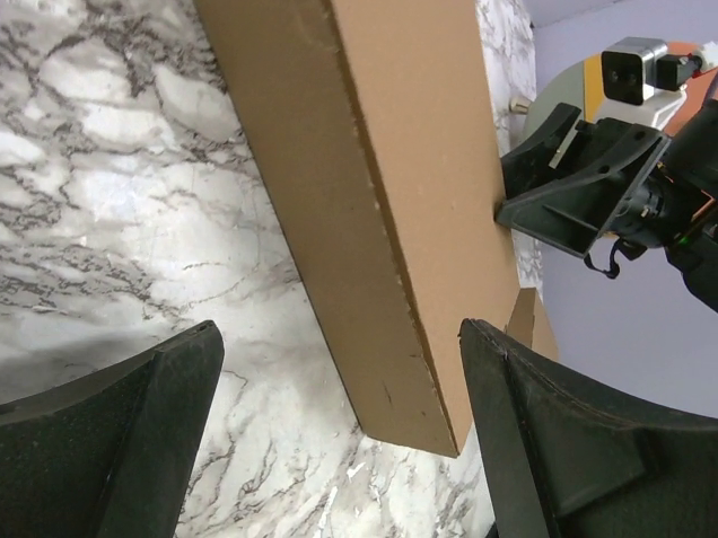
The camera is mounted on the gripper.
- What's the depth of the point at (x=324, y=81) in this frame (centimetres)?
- About 16.1 centimetres.
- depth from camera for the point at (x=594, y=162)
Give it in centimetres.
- About 31.0 centimetres.
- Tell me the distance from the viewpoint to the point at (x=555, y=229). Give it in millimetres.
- About 327 millimetres.
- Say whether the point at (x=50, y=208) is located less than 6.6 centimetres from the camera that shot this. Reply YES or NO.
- NO.
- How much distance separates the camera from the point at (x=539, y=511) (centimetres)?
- About 8.6 centimetres.
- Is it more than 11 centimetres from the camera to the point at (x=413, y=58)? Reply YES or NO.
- YES.
